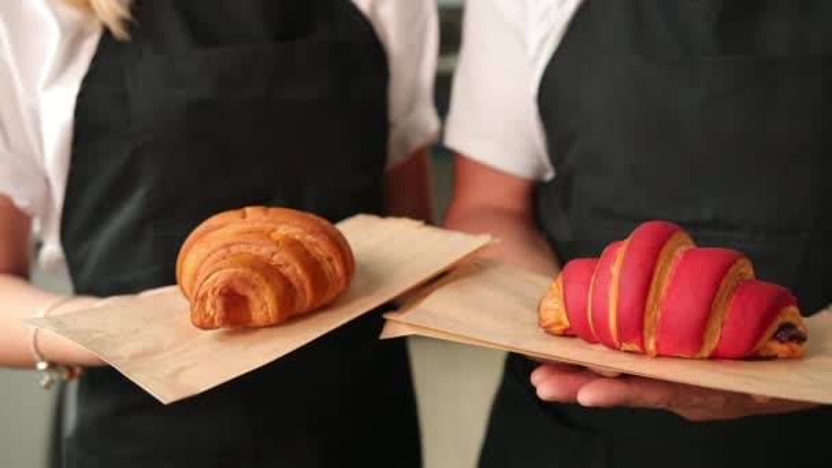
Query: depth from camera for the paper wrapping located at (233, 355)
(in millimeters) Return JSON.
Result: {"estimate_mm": 757}
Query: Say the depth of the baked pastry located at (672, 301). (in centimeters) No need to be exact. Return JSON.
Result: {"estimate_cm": 74}
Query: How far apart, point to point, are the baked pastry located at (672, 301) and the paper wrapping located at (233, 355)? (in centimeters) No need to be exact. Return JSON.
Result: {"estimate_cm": 25}
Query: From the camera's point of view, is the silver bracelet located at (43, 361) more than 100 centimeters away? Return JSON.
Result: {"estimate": false}
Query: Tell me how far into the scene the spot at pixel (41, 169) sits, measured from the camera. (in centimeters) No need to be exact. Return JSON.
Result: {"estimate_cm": 89}
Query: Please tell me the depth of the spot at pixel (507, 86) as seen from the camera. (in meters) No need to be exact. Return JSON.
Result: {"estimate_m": 0.96}
